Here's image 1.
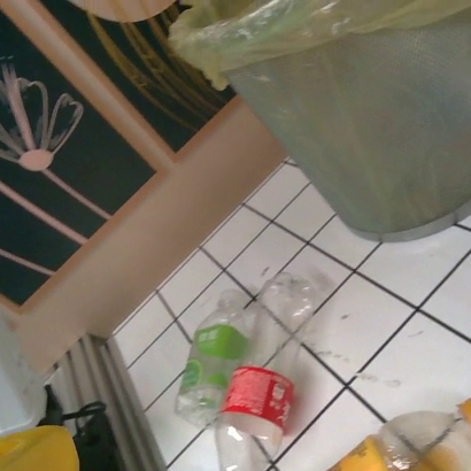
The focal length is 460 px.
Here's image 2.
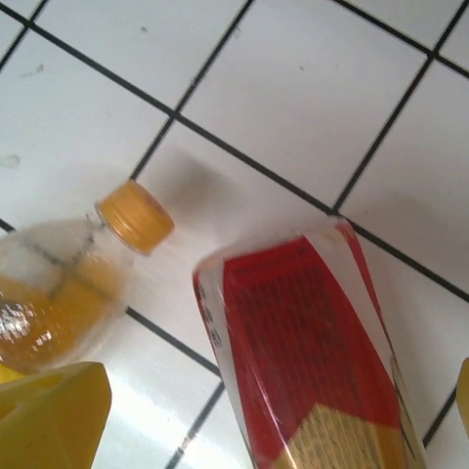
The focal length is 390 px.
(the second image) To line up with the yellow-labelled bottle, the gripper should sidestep left.
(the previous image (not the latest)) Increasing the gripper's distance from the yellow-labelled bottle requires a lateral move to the left.
